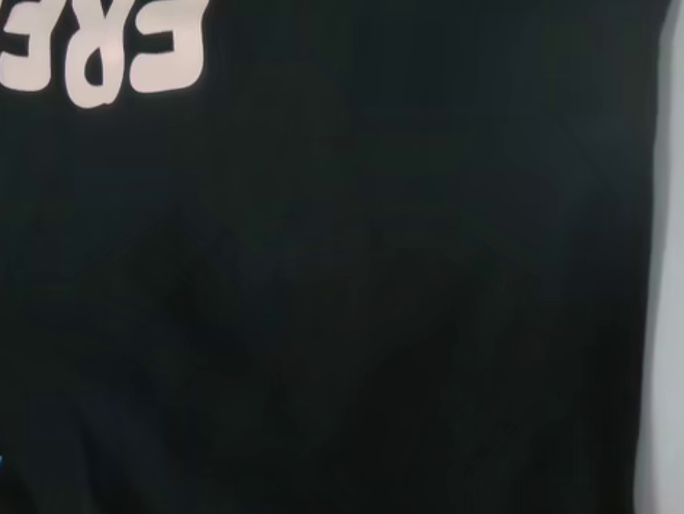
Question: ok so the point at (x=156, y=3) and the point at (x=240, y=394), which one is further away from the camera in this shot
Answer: The point at (x=156, y=3)

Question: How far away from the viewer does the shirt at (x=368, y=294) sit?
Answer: ~25.3 centimetres

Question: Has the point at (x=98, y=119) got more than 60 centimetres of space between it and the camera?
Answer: No

